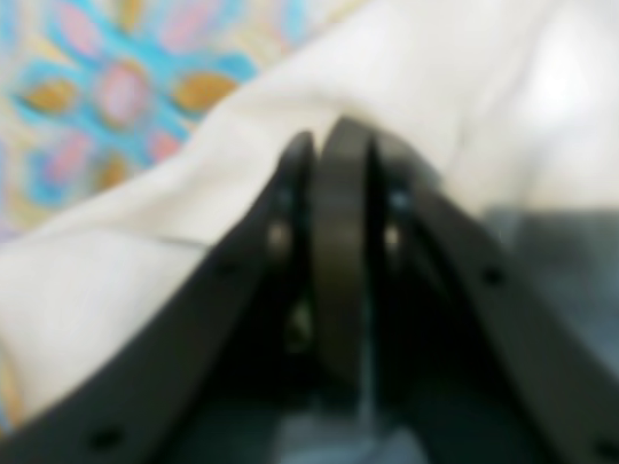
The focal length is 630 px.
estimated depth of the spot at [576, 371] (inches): 2.6
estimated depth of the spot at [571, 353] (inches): 2.7
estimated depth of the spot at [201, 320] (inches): 3.0
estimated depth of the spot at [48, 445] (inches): 2.3
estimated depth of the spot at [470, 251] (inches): 3.3
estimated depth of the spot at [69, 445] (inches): 2.3
